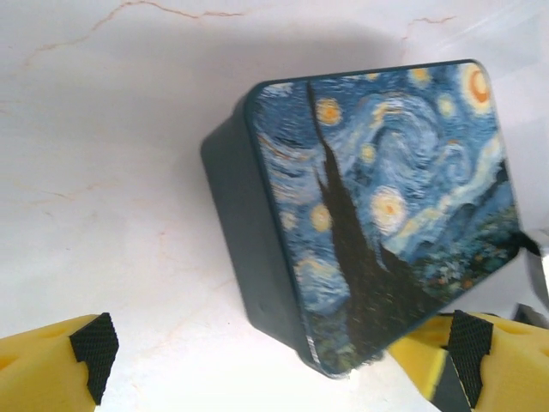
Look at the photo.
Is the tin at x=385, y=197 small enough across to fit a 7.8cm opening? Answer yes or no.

no

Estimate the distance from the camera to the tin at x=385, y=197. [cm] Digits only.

16.0

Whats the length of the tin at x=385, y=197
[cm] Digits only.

17.5

